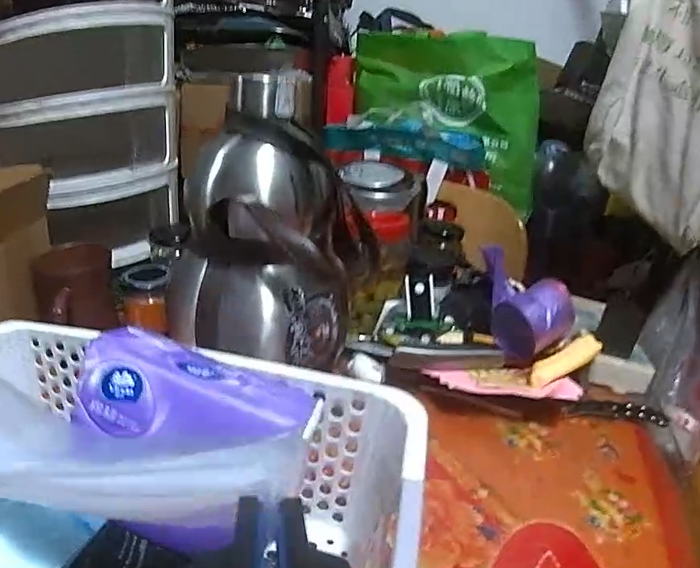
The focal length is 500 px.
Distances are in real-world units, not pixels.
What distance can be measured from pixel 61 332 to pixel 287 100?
236mm

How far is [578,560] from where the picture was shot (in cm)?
30.1

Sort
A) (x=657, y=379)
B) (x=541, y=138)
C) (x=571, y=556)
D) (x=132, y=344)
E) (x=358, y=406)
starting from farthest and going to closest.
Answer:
(x=541, y=138) > (x=657, y=379) > (x=571, y=556) > (x=358, y=406) > (x=132, y=344)

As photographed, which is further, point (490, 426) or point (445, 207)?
point (445, 207)

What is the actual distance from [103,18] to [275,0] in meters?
0.488

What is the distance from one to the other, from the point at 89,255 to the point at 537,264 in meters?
0.869

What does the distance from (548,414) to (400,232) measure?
0.237m

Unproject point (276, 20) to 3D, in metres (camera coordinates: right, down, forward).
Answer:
(-0.112, -0.499, 0.827)

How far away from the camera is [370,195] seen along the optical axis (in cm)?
50.6

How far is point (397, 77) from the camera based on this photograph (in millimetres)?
974

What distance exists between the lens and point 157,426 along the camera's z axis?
0.687 feet

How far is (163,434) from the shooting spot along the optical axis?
0.209 m

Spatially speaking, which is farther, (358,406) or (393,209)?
(393,209)

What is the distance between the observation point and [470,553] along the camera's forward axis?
300 mm

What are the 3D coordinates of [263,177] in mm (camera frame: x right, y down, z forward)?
(-60, -78, 348)

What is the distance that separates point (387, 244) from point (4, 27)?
0.490 meters

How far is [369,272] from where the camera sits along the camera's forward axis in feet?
1.259

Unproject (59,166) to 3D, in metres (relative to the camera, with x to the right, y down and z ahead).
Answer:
(-0.309, -0.145, 0.469)

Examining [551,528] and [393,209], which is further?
[393,209]

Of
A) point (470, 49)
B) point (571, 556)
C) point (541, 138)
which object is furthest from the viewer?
point (541, 138)

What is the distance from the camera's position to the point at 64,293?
41.2 cm

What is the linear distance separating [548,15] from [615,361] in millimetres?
1083

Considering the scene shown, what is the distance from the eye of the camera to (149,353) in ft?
0.733
